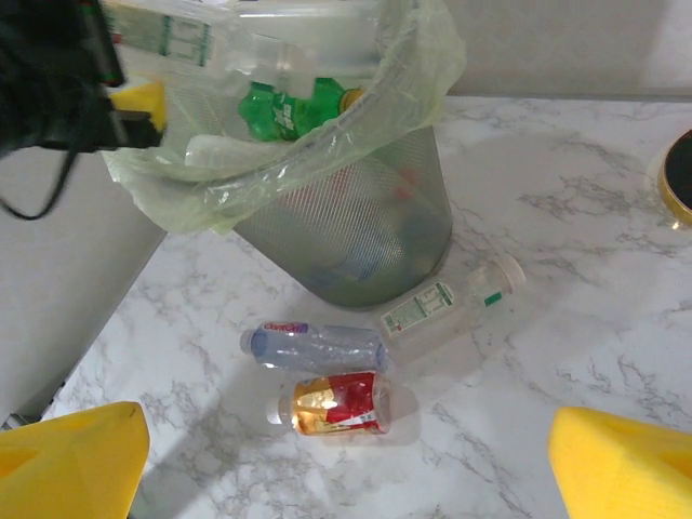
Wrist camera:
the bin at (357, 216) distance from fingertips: 27.4cm.
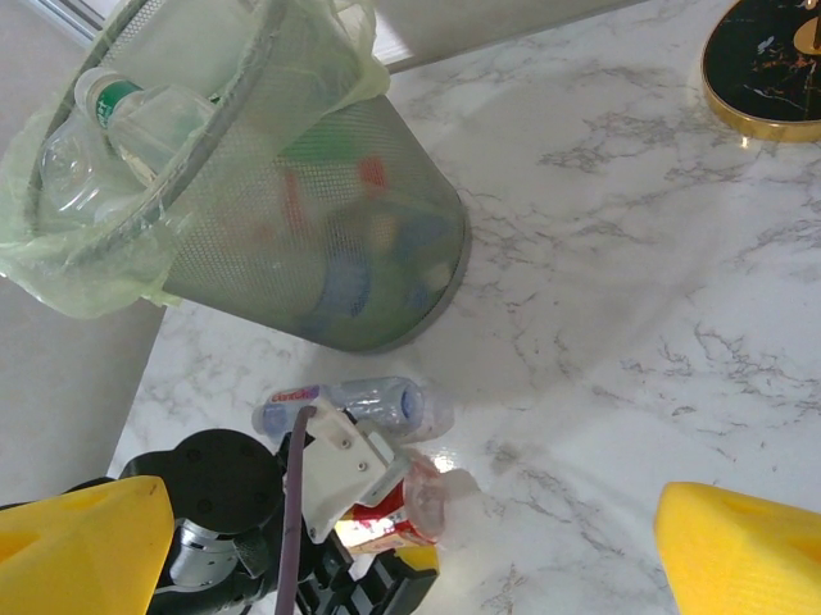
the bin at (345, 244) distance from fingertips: 28.0cm.
